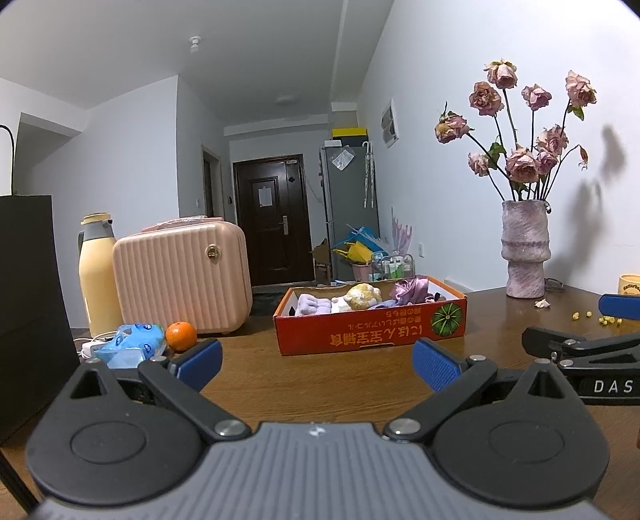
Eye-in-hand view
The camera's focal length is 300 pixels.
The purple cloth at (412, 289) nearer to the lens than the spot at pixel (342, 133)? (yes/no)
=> yes
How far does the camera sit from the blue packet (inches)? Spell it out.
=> sixteen inches
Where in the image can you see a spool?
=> no spool in view
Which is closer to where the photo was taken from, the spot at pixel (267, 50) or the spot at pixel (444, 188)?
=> the spot at pixel (444, 188)
